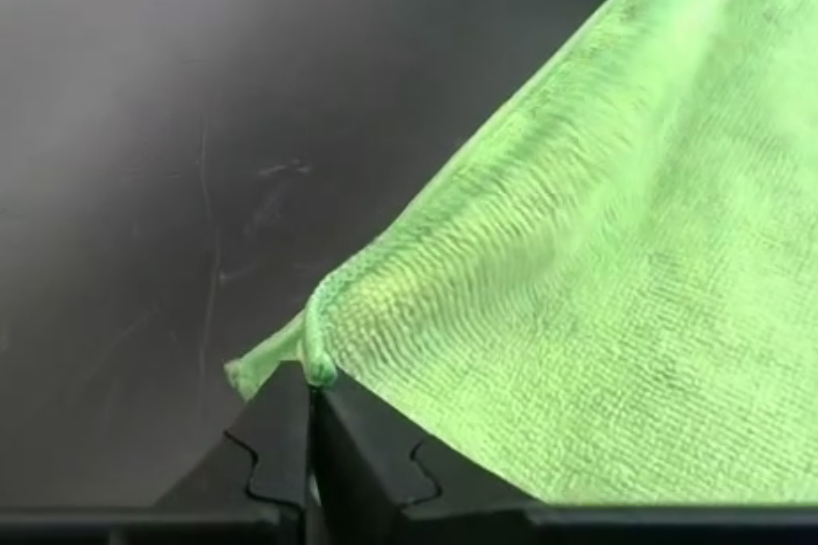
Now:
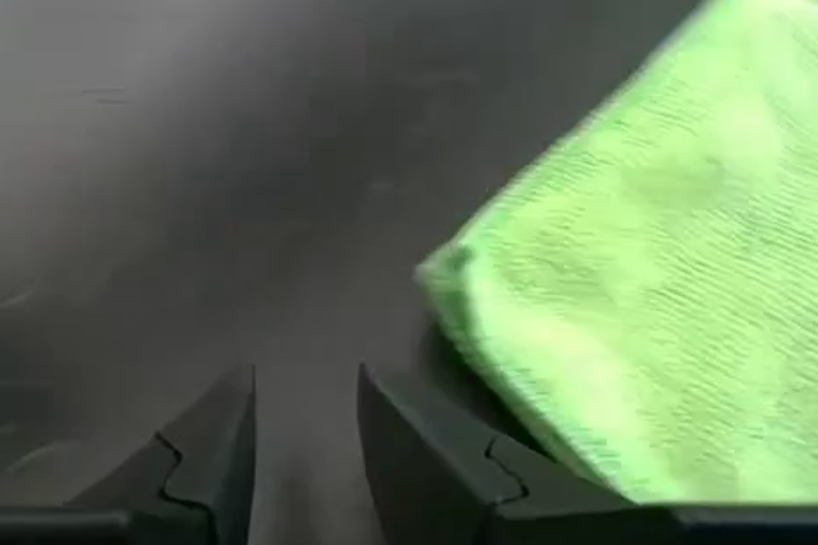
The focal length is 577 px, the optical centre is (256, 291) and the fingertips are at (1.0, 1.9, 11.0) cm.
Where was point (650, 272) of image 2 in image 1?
[464, 353]
